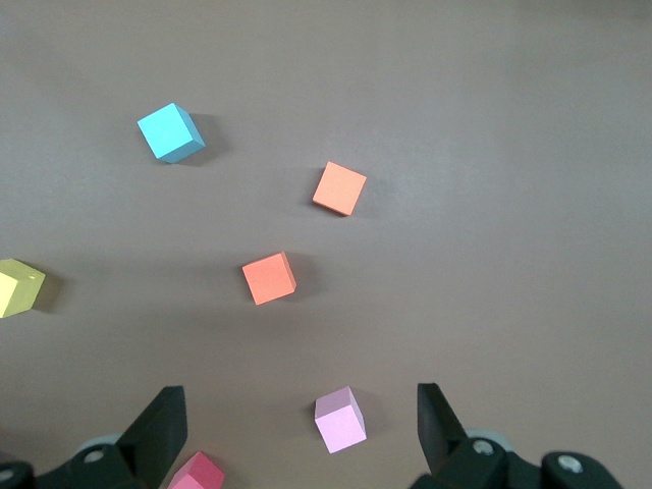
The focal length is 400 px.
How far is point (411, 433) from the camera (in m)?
0.651
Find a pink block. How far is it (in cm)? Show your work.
Location: (338, 417)
Edges: (328, 394), (350, 445)
Span in pixels = √((350 − 328)² + (445 − 394)²) = 56 px
True span ≈ 8.3 cm
Distance = focal length × true span ÷ span in pixels = 400 × 8.3 ÷ 56 = 59.3 cm
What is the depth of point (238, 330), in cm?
63.5
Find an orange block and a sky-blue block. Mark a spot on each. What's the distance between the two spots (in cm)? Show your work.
Orange block: pixel (340, 183), depth ≈ 55.8 cm
Sky-blue block: pixel (170, 132), depth ≈ 55.1 cm
Difference across the image ≈ 24.9 cm
Depth difference = 55.8 − 55.1 = 0.7 cm
Straight-line distance = √(difference across the image² + depth difference²) = √(24.9² + 0.7²) = 24.9 cm
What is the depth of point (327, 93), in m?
0.610
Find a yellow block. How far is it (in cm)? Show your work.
Location: (21, 282)
Edges: (22, 264), (22, 311)
Span in pixels = 311 − 264 = 47 px
True span ≈ 7.3 cm
Distance = focal length × true span ÷ span in pixels = 400 × 7.3 ÷ 47 = 62.1 cm
